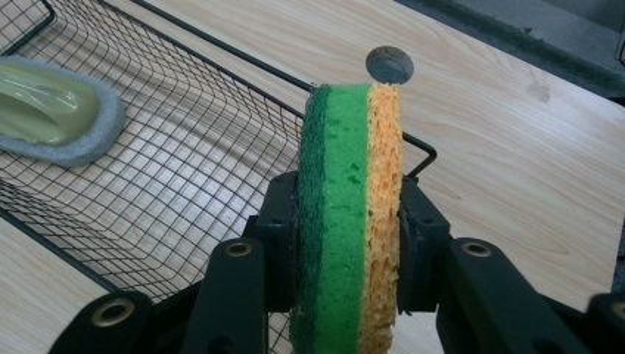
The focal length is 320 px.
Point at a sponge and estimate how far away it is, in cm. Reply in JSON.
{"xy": [350, 149], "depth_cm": 8.0}
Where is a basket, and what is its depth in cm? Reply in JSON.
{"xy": [133, 214], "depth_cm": 25.5}
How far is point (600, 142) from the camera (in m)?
0.310
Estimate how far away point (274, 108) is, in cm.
30.1
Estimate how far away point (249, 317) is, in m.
0.052
